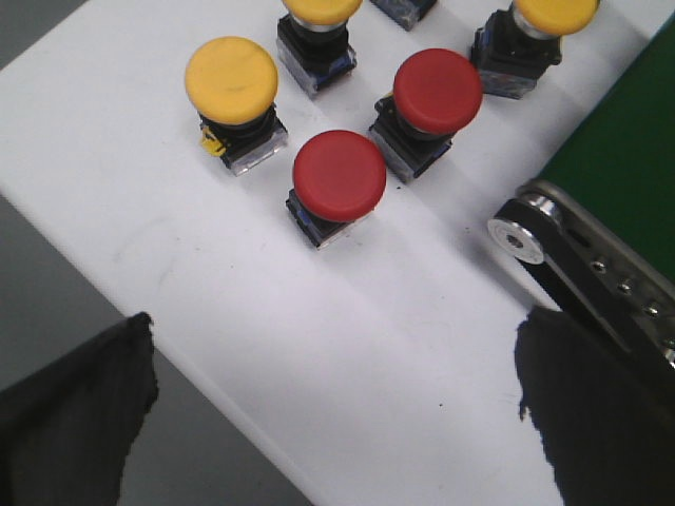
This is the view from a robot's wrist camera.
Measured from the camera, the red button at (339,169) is 8.2in away.
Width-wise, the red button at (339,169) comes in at 1.5in.
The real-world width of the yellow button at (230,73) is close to 1.5in.
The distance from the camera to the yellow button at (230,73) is 8.4in.
